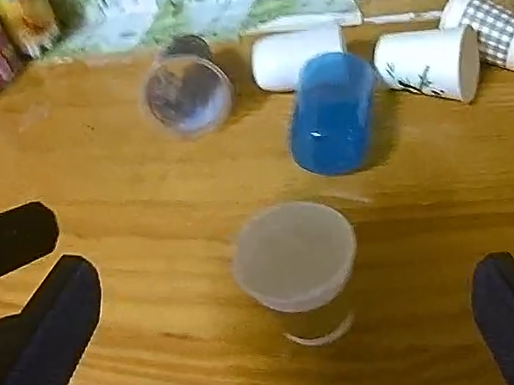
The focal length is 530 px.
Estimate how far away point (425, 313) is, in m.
0.331
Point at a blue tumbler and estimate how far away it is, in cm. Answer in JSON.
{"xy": [330, 131], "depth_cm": 41.6}
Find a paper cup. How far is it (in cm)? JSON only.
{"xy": [296, 251], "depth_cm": 29.9}
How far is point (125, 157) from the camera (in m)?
0.522
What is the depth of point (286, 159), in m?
0.472
